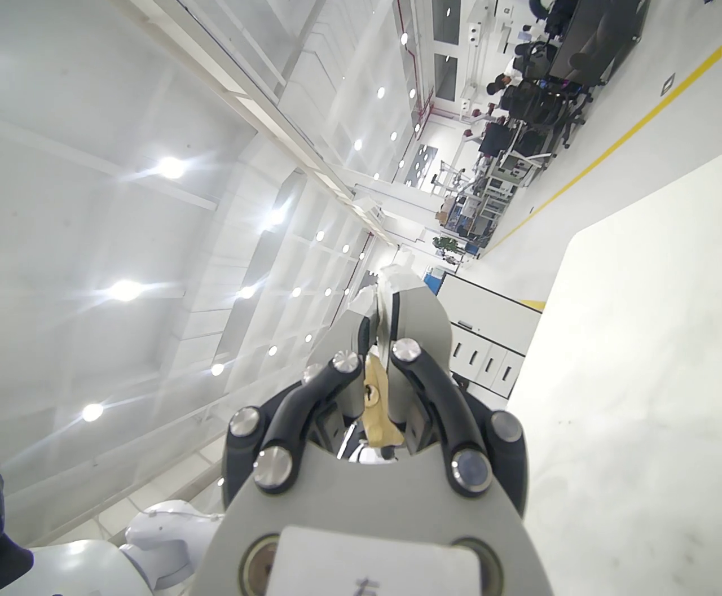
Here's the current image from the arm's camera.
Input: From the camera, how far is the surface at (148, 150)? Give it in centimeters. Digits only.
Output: 245.9
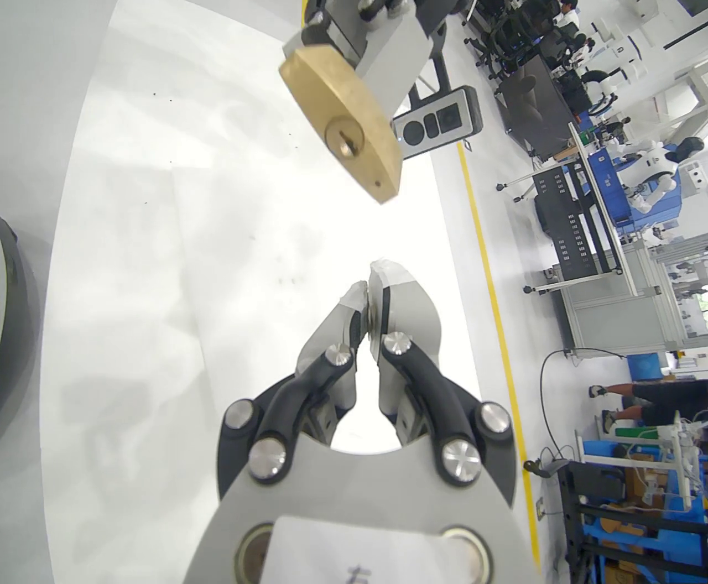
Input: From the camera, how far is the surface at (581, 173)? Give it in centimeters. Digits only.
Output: 235.8
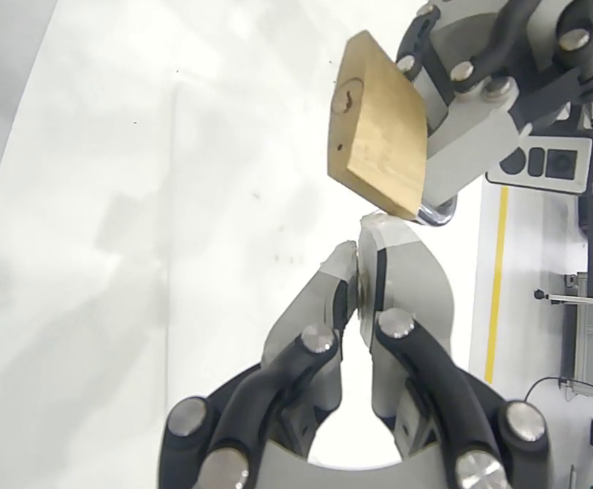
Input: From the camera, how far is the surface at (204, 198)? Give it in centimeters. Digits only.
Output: 31.7
